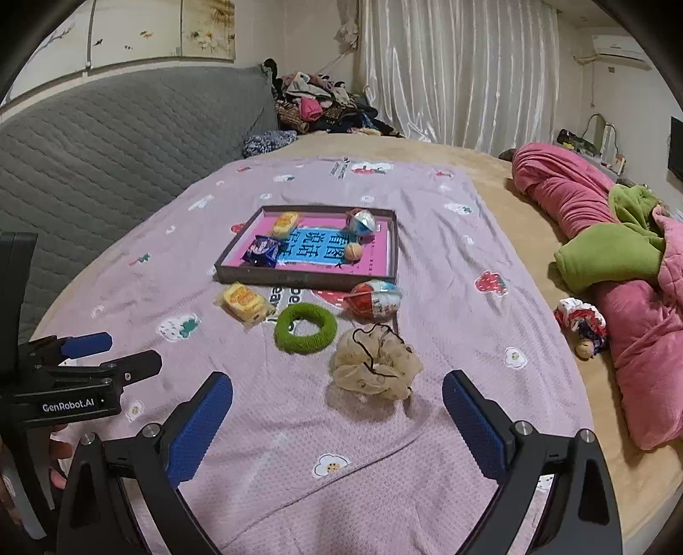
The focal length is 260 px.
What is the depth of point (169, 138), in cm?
71.4
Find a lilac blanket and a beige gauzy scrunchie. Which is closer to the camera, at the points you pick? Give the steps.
Lilac blanket: at (409, 488), depth ~ 19.2 cm
Beige gauzy scrunchie: at (383, 369), depth ~ 24.5 cm
Compare the depths: 19.2 < 24.5
Closer: lilac blanket
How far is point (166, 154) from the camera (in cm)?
72.1
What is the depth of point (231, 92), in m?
1.01
